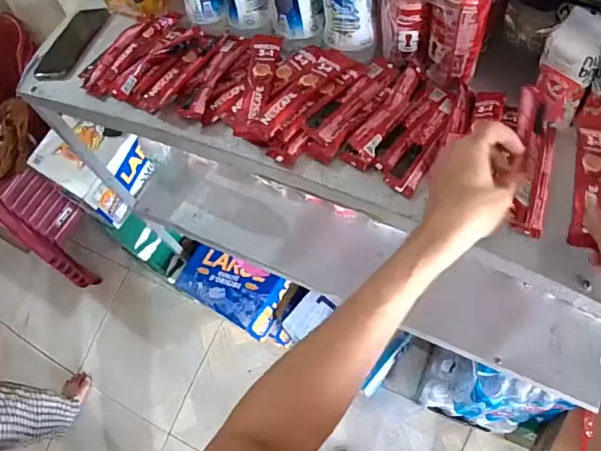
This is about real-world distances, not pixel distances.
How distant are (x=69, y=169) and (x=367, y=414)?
991 mm

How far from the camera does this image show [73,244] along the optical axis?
159.5 centimetres

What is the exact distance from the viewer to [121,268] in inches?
63.09

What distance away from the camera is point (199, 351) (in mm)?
1453

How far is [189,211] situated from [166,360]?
28.11 inches

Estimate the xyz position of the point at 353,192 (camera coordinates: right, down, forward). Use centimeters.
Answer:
(5.2, -3.4, 48.8)

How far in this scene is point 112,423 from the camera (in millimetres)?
1465

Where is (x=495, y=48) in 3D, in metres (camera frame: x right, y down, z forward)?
(0.238, -0.239, 0.565)

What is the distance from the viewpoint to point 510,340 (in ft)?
2.647

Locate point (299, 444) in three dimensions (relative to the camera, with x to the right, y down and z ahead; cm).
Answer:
(-0.3, 15.7, 32.9)

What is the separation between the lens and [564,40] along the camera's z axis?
0.392 metres

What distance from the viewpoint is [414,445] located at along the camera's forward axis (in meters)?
1.228

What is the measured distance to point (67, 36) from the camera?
0.695m

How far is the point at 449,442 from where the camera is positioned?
1.235 m
